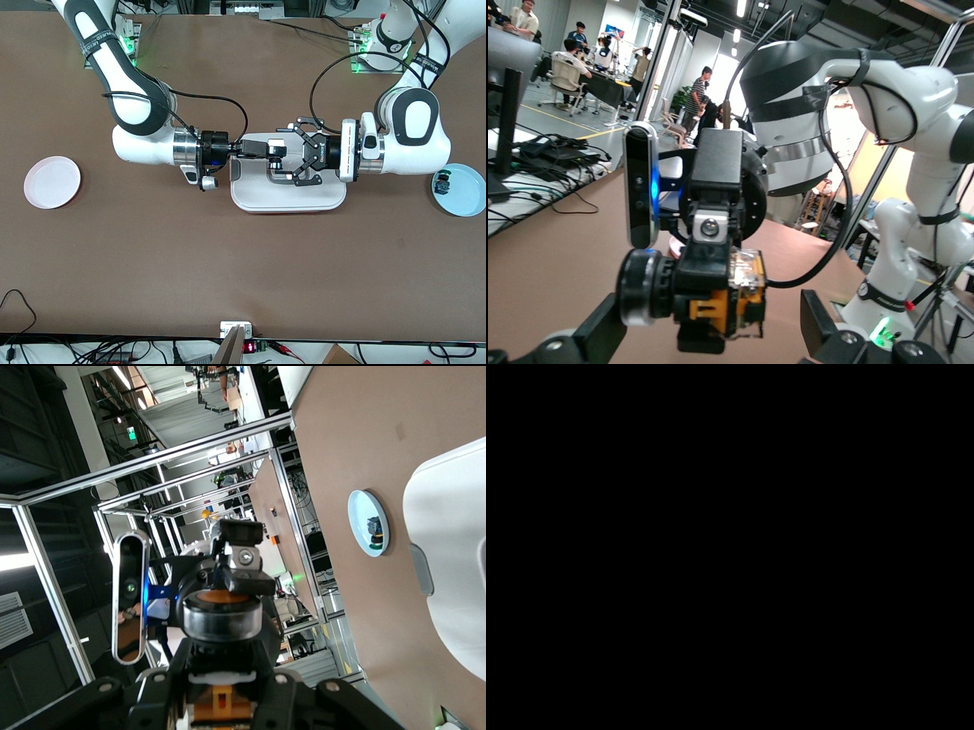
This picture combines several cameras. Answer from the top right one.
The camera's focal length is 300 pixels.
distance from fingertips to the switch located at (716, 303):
1.7 inches
